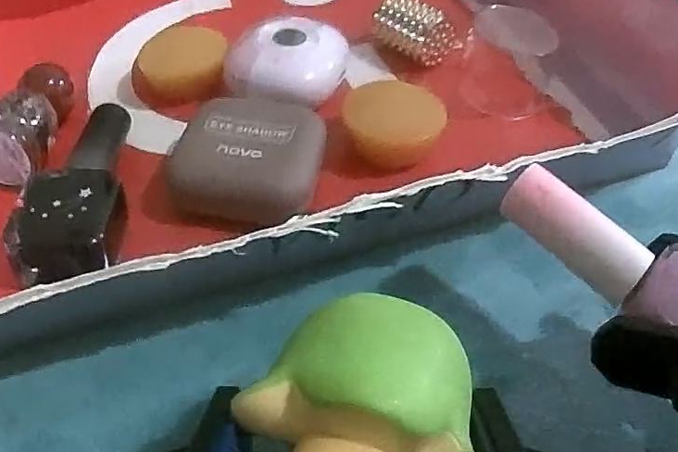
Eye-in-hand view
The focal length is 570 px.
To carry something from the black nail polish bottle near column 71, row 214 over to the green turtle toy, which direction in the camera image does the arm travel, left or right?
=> right
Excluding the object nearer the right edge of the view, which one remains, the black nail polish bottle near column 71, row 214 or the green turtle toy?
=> the black nail polish bottle
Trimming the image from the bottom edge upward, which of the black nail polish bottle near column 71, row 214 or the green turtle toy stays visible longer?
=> the black nail polish bottle
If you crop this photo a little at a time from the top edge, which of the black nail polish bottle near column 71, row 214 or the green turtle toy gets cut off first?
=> the black nail polish bottle
